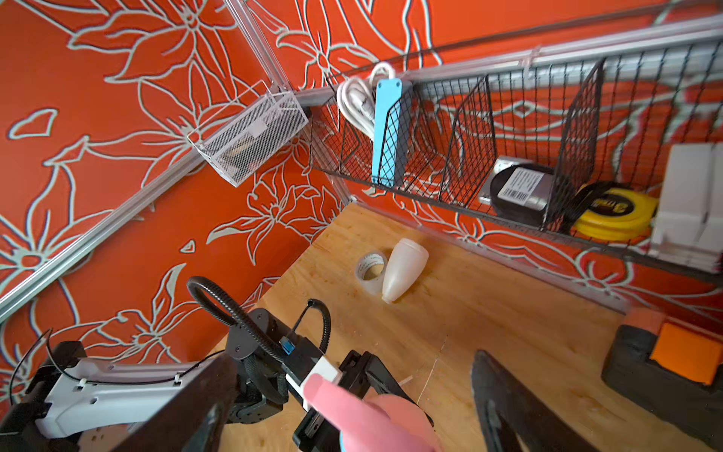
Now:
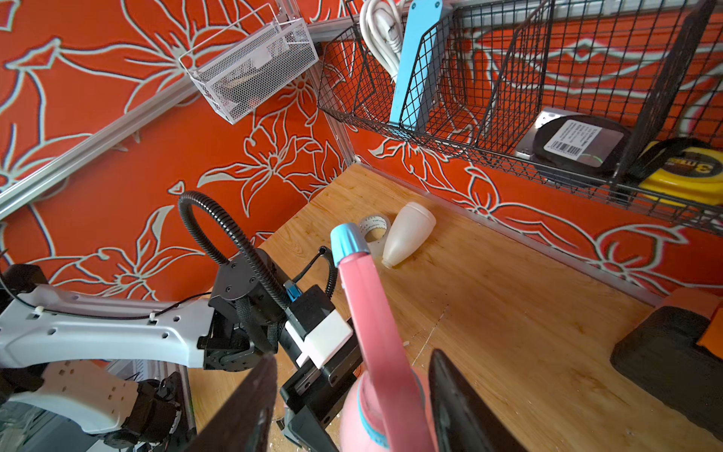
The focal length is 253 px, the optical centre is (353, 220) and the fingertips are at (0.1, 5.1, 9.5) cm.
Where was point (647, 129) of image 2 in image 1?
[575, 176]
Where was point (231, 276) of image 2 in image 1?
[239, 337]
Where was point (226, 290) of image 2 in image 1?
[236, 350]
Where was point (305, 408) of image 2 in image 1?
[315, 448]
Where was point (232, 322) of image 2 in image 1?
[245, 378]
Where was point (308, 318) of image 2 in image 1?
[300, 368]
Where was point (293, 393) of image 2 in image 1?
[304, 437]
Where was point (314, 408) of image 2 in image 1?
[324, 448]
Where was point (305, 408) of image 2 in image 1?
[316, 449]
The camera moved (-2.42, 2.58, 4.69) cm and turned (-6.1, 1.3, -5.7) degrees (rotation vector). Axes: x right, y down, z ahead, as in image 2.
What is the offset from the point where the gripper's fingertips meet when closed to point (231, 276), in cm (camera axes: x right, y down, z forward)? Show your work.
Same point in image 1: (239, 337)
Lens distortion: small, but non-square pixels can throw off triangulation
Depth by eye ≈ 26.5 cm
Right of the camera ≈ -12.9 cm
Down from the camera ≈ 5.5 cm
Offset = (right, down, depth) − fingertips = (-12.9, 5.5, 26.5) − (0.1, 5.1, 9.5) = (-13.0, 0.4, 17.0) cm
Between the fingers? no
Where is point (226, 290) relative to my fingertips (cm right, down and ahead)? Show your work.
Same point in image 1: (236, 350)
Lens distortion: small, but non-square pixels can throw off triangulation
Depth by eye ≈ 25.6 cm
Right of the camera ≈ -12.9 cm
Down from the camera ≈ 6.6 cm
Offset = (right, down, depth) − fingertips = (-12.9, 6.6, 25.6) − (0.1, 5.1, 9.5) = (-13.0, 1.5, 16.1) cm
Between the fingers? no
